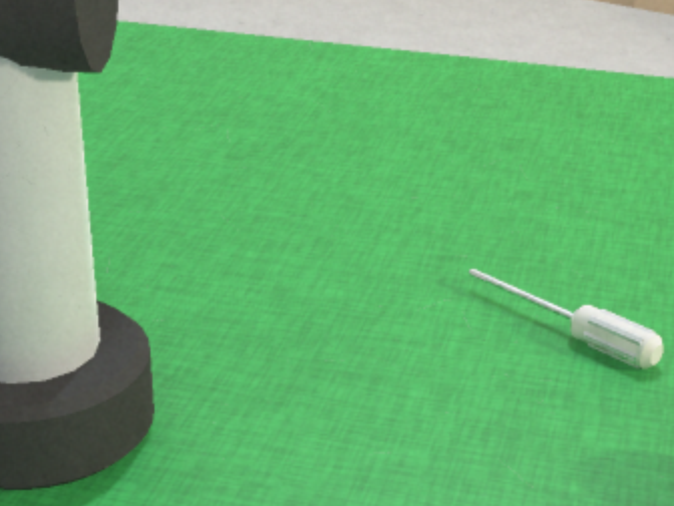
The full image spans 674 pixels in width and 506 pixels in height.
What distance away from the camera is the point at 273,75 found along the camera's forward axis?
0.851 metres

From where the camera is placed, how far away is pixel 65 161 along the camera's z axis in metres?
0.442

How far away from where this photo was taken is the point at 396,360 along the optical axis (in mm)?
549

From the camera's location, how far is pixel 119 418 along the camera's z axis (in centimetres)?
47.1

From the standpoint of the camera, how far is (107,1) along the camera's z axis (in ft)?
1.436
